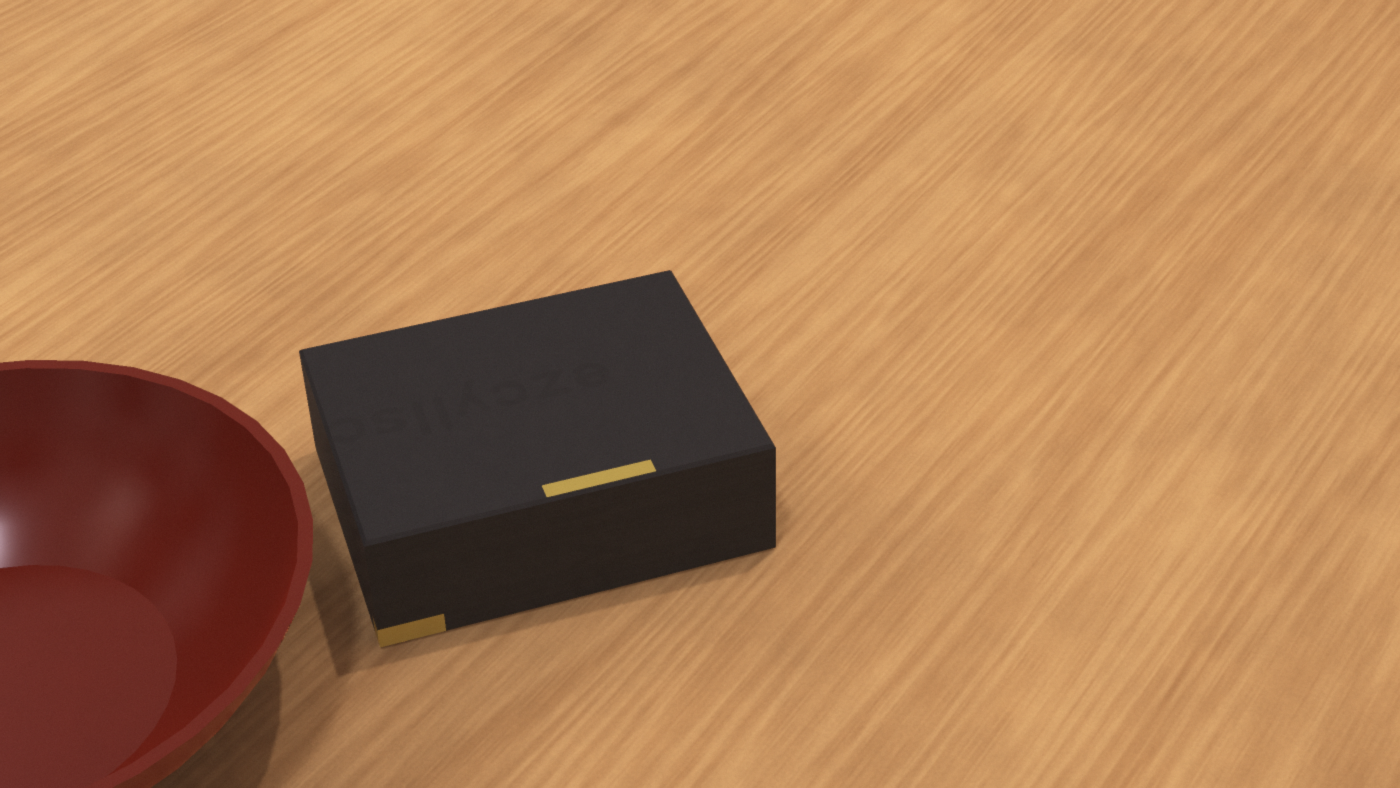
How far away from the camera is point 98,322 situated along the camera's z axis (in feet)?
1.78

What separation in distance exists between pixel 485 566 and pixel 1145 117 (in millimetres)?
265

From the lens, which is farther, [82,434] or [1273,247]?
[1273,247]

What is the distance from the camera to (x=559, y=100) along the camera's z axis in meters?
0.62

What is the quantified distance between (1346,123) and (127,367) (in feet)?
1.13

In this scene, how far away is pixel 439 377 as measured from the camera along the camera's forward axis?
0.47m

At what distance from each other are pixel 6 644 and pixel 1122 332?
272 mm

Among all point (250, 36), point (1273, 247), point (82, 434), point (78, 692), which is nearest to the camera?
point (78, 692)

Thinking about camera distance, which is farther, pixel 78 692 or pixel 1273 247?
pixel 1273 247

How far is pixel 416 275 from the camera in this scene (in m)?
0.56

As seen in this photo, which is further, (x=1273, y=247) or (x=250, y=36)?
(x=250, y=36)

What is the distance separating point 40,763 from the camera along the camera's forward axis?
42.0 centimetres

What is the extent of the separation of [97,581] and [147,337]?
0.09m

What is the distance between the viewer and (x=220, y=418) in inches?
17.93

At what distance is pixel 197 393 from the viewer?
1.509 ft

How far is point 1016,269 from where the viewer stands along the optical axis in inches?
21.73

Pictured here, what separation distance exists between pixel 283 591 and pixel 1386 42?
0.39 meters

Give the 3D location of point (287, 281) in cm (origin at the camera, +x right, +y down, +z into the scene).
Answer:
(-10.7, -2.9, 55.4)

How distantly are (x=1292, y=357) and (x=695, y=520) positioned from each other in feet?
0.53

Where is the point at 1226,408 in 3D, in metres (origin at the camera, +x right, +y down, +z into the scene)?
(0.125, 0.003, 0.506)

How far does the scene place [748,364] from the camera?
20.58 inches

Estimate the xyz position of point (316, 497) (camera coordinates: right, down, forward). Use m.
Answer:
(-0.087, 0.024, 0.487)

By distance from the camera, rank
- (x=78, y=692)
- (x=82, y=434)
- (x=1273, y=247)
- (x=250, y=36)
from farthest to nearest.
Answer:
1. (x=250, y=36)
2. (x=1273, y=247)
3. (x=82, y=434)
4. (x=78, y=692)
